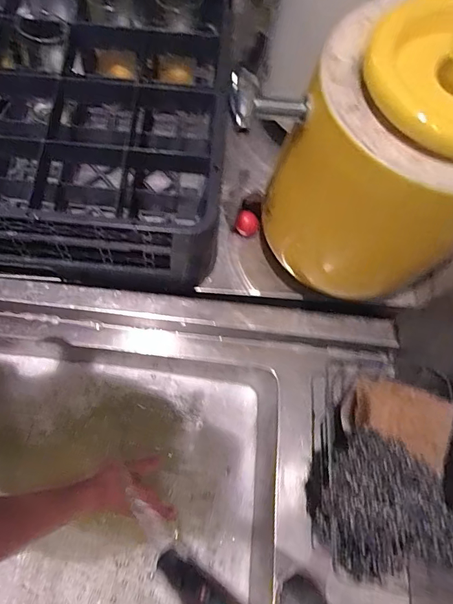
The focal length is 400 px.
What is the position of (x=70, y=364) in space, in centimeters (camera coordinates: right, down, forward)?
(-24.8, 10.1, 59.2)

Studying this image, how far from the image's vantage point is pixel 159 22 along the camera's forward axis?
532 mm

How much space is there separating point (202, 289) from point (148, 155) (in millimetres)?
183

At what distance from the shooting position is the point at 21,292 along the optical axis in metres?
0.488

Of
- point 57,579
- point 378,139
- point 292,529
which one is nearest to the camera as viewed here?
point 378,139

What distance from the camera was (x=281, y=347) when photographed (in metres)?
0.523

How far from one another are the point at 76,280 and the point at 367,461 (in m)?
0.397

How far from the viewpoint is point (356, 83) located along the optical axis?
354mm

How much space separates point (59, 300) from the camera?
49.0 centimetres

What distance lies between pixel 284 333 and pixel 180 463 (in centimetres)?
24.8

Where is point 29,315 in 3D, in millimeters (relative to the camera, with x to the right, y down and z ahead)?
(-260, 21, 489)

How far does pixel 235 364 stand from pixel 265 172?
30.4cm

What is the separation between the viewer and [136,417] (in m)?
0.585

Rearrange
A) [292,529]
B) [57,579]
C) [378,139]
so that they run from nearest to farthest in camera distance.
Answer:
[378,139], [292,529], [57,579]

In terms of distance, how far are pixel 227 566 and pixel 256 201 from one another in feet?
1.669

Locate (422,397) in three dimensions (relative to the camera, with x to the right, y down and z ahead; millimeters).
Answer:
(174, 91, 390)

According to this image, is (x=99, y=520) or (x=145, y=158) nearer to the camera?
(x=145, y=158)

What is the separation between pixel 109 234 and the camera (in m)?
0.416

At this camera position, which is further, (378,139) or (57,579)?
(57,579)

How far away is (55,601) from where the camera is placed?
19.05 inches

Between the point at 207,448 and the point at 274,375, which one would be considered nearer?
the point at 274,375

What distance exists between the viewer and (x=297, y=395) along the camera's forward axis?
0.510 meters

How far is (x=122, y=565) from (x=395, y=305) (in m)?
0.520
